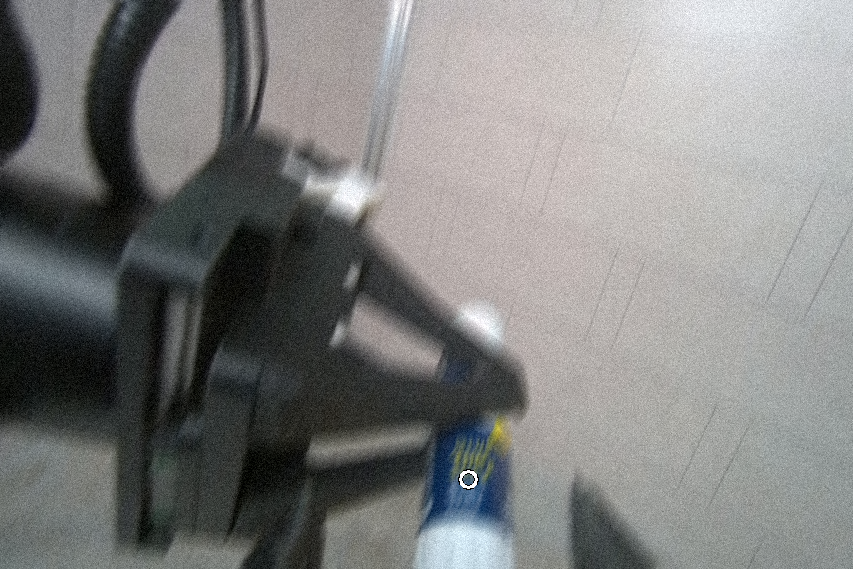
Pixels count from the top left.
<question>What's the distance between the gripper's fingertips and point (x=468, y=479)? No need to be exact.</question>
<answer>0.02 m.</answer>
